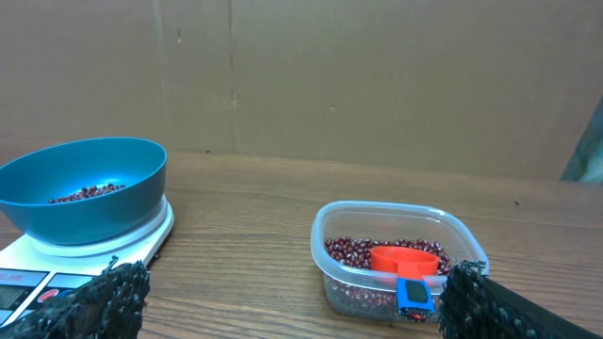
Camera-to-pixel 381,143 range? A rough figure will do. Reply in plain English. As far as I can tell, pixel 381,143 is 611mm from the camera.
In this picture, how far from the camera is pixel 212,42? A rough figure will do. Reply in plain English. From the lens, pixel 212,42 is about 559mm away.
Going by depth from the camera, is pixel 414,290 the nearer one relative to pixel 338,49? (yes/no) yes
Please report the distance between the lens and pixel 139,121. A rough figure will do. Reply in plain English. Pixel 139,121 lies at roughly 636mm from the camera.
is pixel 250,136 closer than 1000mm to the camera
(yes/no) yes
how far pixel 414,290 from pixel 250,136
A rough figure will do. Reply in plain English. As the crow flies, pixel 414,290 to pixel 250,136 is 478mm.
